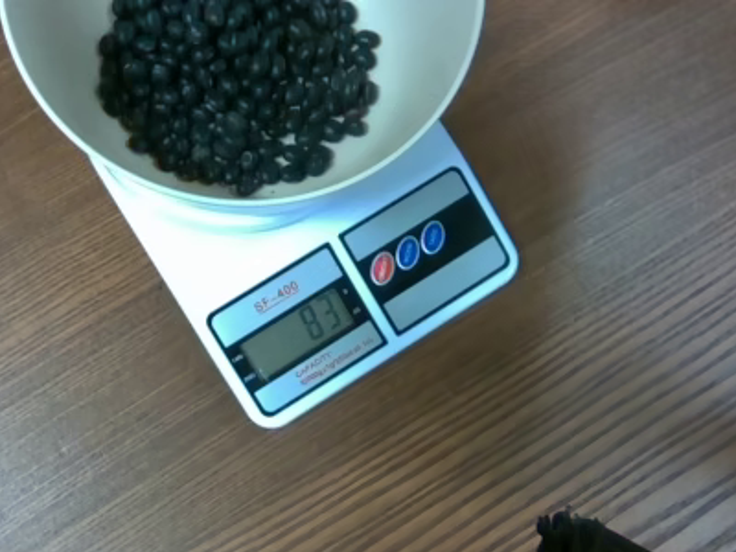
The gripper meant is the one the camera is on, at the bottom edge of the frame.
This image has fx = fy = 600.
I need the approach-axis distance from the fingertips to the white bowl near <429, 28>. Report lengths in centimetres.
19.7 cm.
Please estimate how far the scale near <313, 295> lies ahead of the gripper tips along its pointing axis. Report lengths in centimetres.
18.7 cm.
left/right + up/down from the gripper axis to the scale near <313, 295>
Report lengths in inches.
Right 0.6 in, down 1.4 in.
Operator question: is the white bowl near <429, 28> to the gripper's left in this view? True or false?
False.
